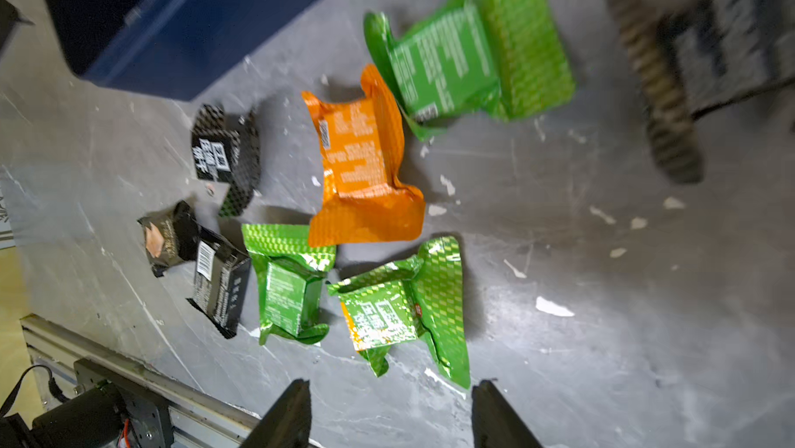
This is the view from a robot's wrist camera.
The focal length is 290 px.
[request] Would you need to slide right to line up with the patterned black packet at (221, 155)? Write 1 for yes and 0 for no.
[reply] 0
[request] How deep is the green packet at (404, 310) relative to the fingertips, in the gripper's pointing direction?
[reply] 5.8 cm
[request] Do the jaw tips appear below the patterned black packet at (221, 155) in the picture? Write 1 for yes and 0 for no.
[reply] 1
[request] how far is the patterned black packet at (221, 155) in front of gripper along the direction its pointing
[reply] 12.7 cm
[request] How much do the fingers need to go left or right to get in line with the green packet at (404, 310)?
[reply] 1.0 cm to the right
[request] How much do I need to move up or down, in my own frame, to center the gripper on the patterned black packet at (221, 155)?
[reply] 4.2 cm up
